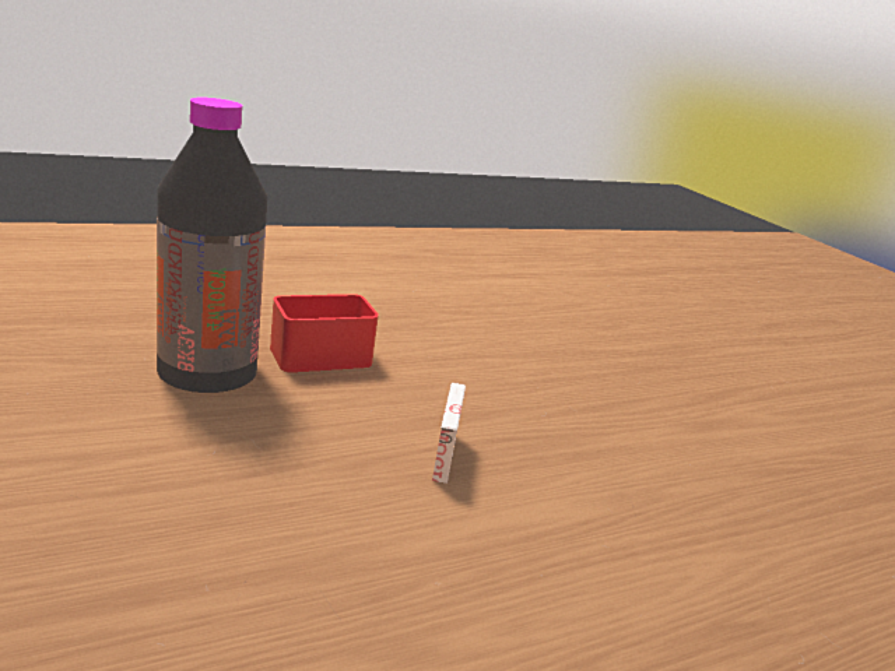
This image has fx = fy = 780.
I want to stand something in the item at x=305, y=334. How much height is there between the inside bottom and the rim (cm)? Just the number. 4
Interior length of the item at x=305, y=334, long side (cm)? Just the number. 7
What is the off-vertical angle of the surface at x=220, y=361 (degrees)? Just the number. 0
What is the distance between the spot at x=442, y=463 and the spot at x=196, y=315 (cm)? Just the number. 18
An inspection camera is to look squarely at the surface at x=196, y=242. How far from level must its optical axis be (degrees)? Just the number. 0
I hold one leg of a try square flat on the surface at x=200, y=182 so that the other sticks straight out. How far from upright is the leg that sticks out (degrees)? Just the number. 61
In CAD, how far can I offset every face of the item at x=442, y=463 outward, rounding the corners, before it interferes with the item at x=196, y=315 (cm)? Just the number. 14
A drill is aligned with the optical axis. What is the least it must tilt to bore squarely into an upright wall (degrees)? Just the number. 24
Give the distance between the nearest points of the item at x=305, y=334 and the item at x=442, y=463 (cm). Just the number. 10
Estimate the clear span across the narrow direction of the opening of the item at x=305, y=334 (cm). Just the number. 4
